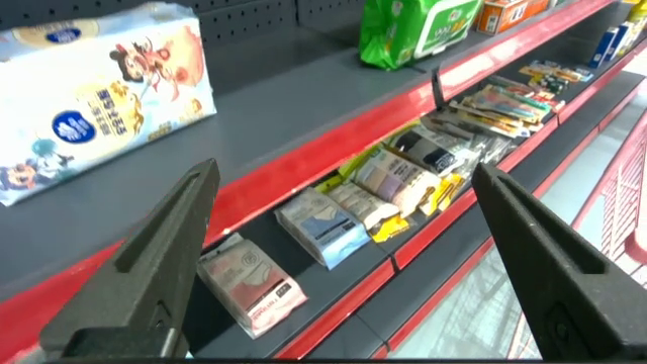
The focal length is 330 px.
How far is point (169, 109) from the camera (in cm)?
34.1
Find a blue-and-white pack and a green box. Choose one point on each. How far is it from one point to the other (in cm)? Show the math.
Blue-and-white pack: pixel (321, 225), depth ≈ 75.4 cm
Green box: pixel (411, 28), depth ≈ 41.4 cm
Offset across the image ≈ 30.5 cm
Depth offset = 75.4 - 41.4 = 34.0 cm
Straight-line distance = √(offset across the image² + depth offset²) = √(30.5² + 34.0²) = 45.7 cm
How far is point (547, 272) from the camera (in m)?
0.089
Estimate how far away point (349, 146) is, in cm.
38.1
